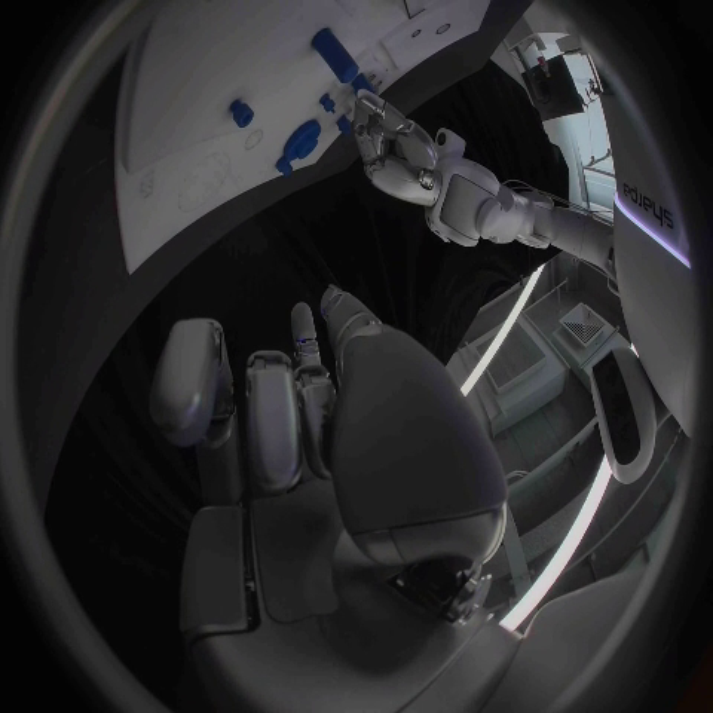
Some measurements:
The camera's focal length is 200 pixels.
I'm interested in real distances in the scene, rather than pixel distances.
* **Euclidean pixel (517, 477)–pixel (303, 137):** 253.3 centimeters
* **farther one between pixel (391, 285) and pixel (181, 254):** Pixel (391, 285)
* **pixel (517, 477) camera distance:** 149.5 centimeters
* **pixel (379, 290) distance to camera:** 86.3 centimeters
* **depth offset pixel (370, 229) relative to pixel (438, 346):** -32.6 centimeters
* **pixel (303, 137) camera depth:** 20.2 centimeters
